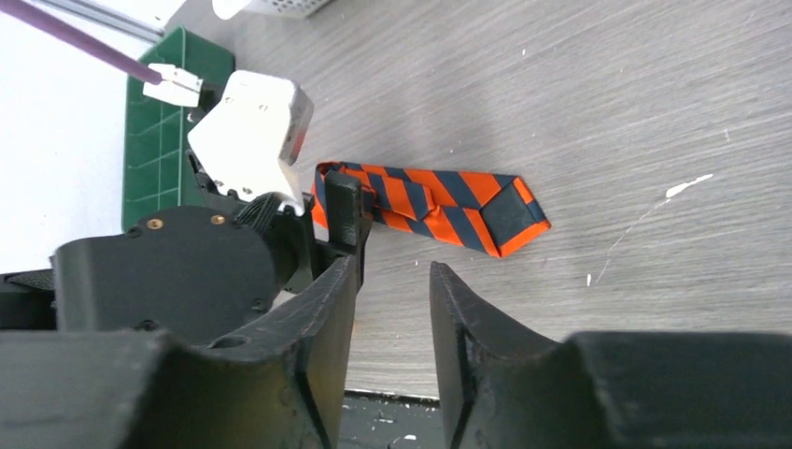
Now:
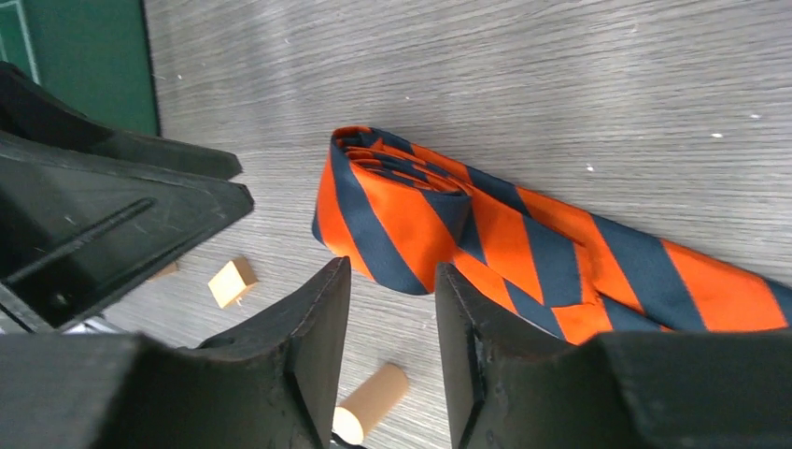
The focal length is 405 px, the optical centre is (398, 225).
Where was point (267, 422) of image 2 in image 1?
on the gripper
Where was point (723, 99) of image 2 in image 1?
[449, 138]
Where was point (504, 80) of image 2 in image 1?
[383, 149]
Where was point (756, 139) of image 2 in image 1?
[462, 150]
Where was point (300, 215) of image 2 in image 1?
hidden
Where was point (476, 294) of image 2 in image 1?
on the gripper
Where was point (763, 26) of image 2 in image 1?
[453, 113]
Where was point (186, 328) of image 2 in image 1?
hidden
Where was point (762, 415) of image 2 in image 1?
on the gripper
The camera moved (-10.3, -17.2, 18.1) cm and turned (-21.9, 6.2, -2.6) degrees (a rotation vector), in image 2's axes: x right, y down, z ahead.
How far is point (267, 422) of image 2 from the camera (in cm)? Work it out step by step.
Match in image 1: it moves with the camera, so can't triangulate
Depth by eye ≈ 6.0 cm
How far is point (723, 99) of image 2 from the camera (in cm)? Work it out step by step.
Match in image 1: (449, 138)
Lens distortion: small
Corrected for the turn = (449, 138) rotated by (21.9, -6.2, 2.6) degrees = (418, -45)
Parallax in x = 418 − 723 = -305 px
Pixels from centre = 418 − 398 = 20 px
Depth = (focal length × move right − pixels from centre × move ahead) / parallax = (405 × (-10.3) − 20 × 18.1) / (-305) = (-4171.5 − 362) / (-305) = -4533.5 / (-305) = 14.9 cm
